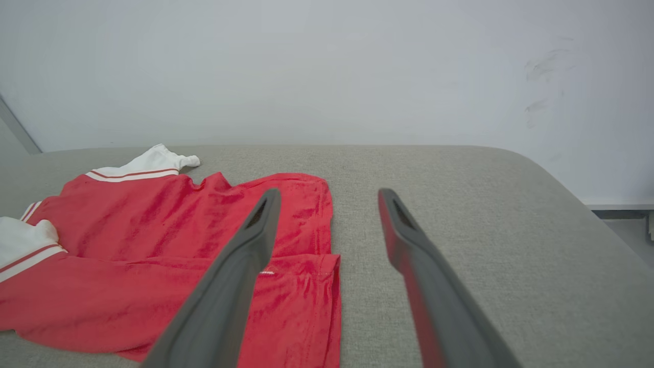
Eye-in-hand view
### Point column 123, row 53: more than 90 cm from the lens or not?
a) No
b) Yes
a)

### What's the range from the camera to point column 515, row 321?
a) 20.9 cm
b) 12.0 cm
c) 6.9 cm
a)

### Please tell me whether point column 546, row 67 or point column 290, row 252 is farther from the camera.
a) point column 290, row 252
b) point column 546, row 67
b)

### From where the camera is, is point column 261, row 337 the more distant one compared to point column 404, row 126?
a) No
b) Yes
a)

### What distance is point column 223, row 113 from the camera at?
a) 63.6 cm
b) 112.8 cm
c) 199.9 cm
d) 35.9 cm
a)

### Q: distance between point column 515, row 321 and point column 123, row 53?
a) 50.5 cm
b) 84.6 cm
b)

